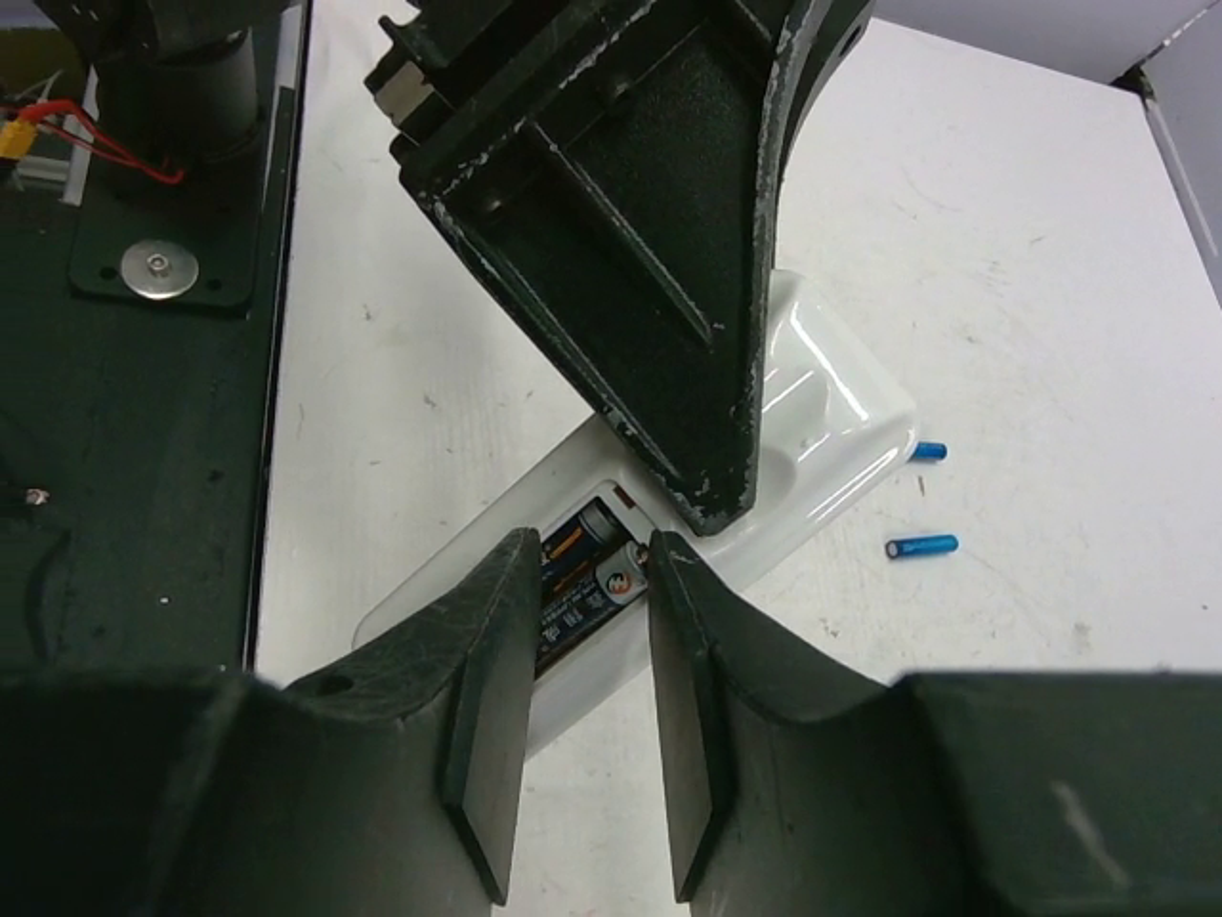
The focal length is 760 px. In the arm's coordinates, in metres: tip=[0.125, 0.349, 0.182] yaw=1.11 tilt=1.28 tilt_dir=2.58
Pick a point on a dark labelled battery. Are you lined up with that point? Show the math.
Dark labelled battery: pixel (596, 597)
Going straight down, the gripper lands at: (588, 553)
Gap right in the image ≈ 0.004 m
Gap up in the image ≈ -0.007 m
Image right, in the arm's axes = (cos(yaw), sin(yaw)) = (cos(1.11), sin(1.11)) = (0.445, 0.896)
Image up, in the arm's axes = (-sin(yaw), cos(yaw)) = (-0.896, 0.445)
Move = gap right × image right + gap up × image up = 0.004 × (0.445, 0.896) + (-0.007) × (-0.896, 0.445) = (0.008, 0.000) m
Goal = tip + move = (0.125, 0.349) + (0.008, 0.000) = (0.133, 0.349) m
Length of the move = √(0.008² + 0.000²) = 0.008 m
Lined up (within 0.02 m)? 0.008 < 0.02, so yes
